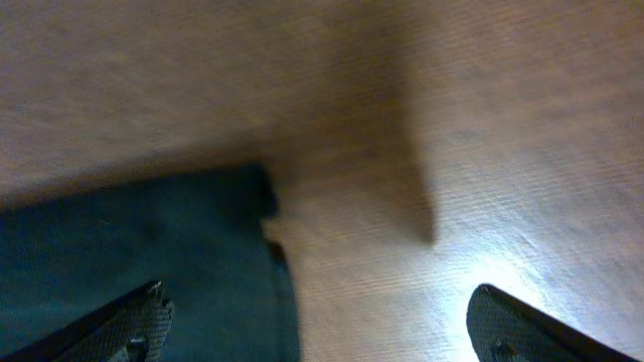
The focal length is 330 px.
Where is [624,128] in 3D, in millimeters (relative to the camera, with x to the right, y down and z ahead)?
(93, -16, 98)

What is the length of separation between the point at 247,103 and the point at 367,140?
0.042 meters

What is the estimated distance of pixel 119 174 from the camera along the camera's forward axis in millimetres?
118

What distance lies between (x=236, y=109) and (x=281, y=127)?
16 mm

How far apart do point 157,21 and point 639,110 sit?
0.494ft

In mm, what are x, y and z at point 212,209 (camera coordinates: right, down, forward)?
(-38, 11, 118)

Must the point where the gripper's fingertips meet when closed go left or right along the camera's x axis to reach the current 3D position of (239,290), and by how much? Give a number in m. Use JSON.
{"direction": "left", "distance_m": 0.030}

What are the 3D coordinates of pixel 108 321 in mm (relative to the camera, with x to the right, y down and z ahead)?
(-45, 30, 69)

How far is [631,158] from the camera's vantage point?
0.100 meters

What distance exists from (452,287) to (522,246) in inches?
1.08

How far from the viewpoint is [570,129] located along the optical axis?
0.328 ft

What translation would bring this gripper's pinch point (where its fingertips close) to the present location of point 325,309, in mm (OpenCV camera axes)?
(3, 14, 29)

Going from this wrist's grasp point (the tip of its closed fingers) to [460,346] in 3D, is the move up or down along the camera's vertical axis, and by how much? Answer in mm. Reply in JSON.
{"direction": "down", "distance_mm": 28}

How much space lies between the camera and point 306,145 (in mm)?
109

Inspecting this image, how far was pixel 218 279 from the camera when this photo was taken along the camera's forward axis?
0.125m

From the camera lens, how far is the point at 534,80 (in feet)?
0.320

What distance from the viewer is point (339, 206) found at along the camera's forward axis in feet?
0.372

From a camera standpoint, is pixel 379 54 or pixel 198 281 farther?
pixel 198 281

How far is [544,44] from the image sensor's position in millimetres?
95

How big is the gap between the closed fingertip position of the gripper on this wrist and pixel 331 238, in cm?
2.6

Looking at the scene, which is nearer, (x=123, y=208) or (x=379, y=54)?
(x=379, y=54)

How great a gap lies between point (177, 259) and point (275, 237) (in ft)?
0.131

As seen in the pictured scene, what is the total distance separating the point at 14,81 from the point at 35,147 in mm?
23

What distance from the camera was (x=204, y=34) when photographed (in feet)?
0.339

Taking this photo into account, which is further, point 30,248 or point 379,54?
point 30,248
